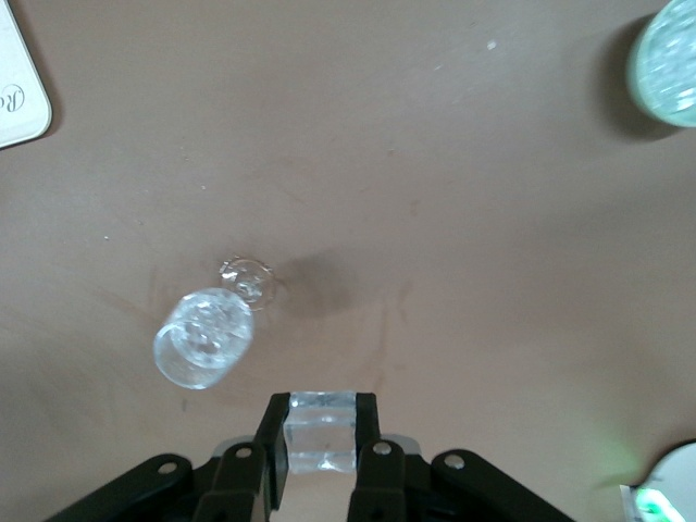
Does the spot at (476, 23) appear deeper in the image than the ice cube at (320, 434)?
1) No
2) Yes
2) Yes
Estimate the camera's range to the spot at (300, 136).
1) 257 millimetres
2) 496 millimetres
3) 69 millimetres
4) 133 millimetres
2) 496 millimetres
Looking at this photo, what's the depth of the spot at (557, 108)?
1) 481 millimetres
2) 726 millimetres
1) 481 millimetres
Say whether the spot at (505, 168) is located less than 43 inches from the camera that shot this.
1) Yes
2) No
1) Yes
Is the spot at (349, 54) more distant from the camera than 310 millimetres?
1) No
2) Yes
2) Yes
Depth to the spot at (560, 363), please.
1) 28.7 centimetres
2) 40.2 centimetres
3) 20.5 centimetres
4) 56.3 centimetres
4) 56.3 centimetres
